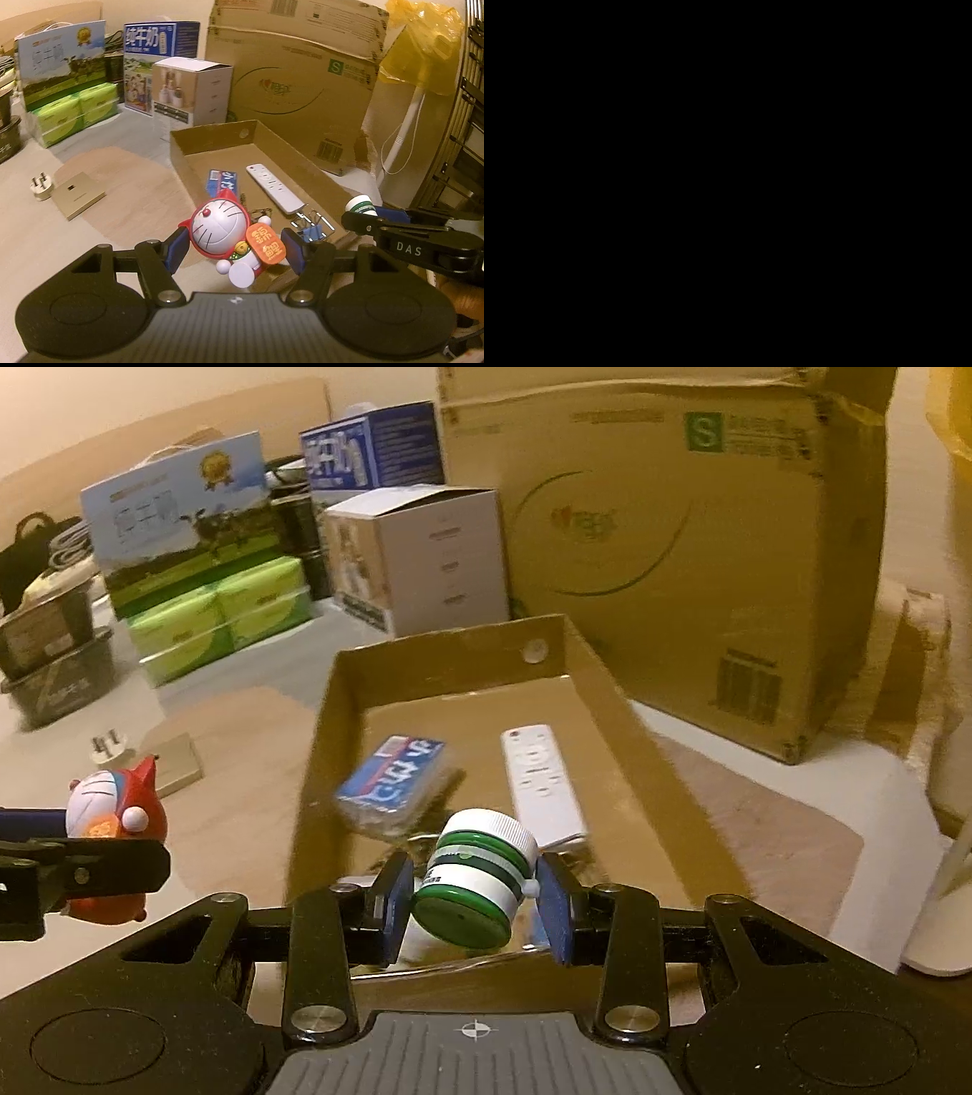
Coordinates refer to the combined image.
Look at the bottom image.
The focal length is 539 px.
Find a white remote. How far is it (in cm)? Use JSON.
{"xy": [541, 786], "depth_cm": 35.4}
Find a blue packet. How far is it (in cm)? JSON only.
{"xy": [394, 774], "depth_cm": 36.0}
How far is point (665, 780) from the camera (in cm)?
29.5
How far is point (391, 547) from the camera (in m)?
0.436
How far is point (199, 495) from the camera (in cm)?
61.6
